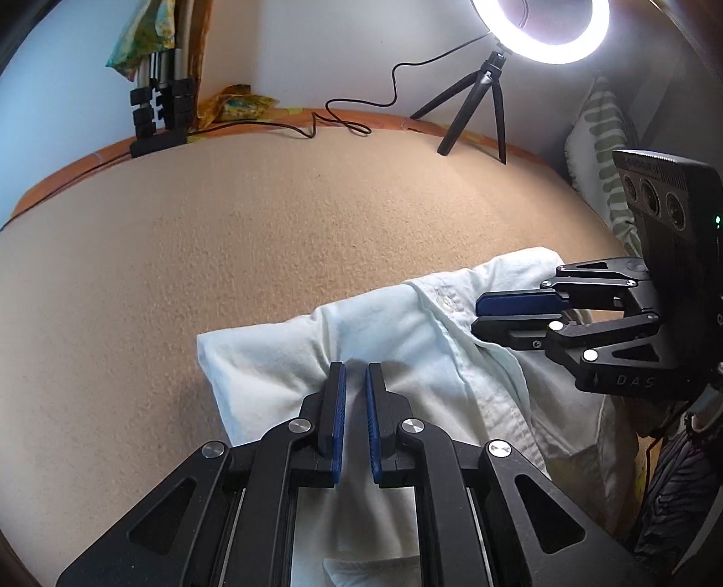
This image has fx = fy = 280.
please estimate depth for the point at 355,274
178 mm
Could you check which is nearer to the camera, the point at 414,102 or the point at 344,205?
the point at 344,205
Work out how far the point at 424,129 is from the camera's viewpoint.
397 mm
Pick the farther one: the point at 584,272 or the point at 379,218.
the point at 379,218
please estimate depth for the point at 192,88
202 mm
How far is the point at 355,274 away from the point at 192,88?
277 mm
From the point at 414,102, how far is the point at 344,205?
335 mm
